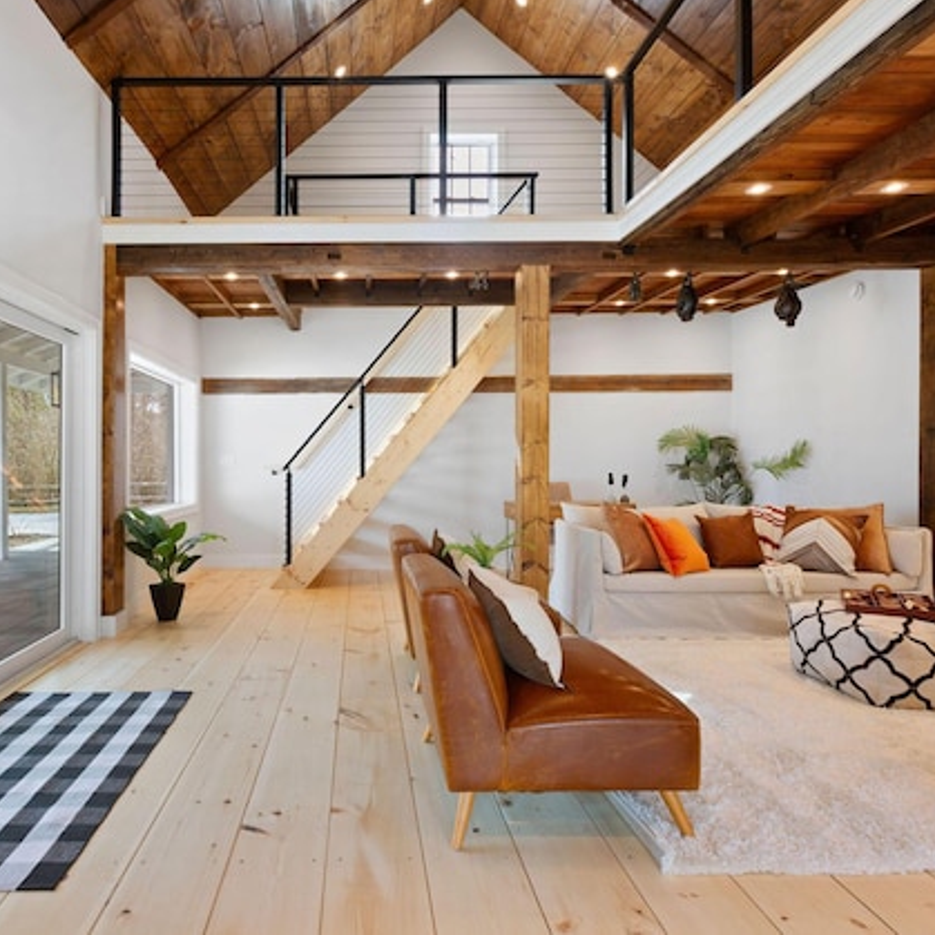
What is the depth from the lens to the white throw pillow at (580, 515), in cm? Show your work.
Opposite edges: (561, 514), (604, 517)
Physical size parallel to the image plane: about 31.3 cm
Size in the image = sqrt((604 - 561)^2 + (517 - 514)^2) = 43 px
Focal length: about 710 px
Distance = focal length * physical size / size in the image = 710 * 31.3 / 43 = 516.8 cm
